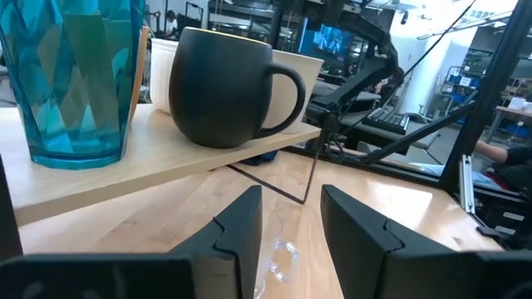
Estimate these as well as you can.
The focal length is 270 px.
Say the move that gets the fingers lined up with the teal tumbler near (x=69, y=37). Use centimetres. 13.1 to the left and 6.6 up
depth from camera for the teal tumbler near (x=69, y=37)
Use centimetres. Number only. 16.2
How far does the arm still need to advance before the fingertips are even with the handle near (x=276, y=69)? Use centimetres. Number only. 17.2
In image terms, is the black mug near (x=224, y=67) left of the end effector? Reply YES or NO. YES
how far ahead along the gripper direction is the black mug near (x=224, y=67)
Use centimetres. Number only. 14.4
